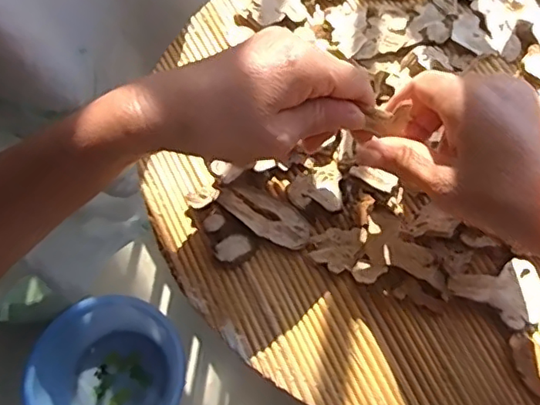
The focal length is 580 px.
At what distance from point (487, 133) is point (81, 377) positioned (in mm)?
1488

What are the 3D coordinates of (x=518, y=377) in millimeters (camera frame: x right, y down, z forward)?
(141, 100, 323)

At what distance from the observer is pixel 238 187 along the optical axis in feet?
1.24

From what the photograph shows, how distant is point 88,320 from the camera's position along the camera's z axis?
1.52 meters

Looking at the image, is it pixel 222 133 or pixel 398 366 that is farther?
pixel 398 366

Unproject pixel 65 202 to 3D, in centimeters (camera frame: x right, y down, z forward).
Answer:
(-11.2, 0.0, 32.3)

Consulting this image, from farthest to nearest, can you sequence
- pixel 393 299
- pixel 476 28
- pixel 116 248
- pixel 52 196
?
pixel 116 248
pixel 476 28
pixel 393 299
pixel 52 196

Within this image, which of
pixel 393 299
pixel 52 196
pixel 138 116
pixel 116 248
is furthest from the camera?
pixel 116 248

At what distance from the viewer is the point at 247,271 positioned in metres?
0.36

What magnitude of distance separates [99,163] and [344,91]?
5.20 inches

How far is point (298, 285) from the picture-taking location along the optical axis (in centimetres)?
35.3

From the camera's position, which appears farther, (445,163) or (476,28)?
(476,28)

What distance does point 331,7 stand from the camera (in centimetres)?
43.7

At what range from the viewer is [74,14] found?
1.487 feet

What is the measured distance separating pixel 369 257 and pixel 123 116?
16.5cm

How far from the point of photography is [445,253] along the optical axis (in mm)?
354

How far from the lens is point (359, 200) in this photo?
369mm

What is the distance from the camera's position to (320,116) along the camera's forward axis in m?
0.31

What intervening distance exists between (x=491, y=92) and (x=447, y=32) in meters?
0.18

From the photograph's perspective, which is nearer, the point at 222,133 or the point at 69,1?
the point at 222,133

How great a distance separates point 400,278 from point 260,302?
0.282 ft

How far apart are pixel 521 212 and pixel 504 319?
0.11 meters

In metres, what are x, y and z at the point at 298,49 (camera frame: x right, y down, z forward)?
(0.014, -0.077, 0.291)
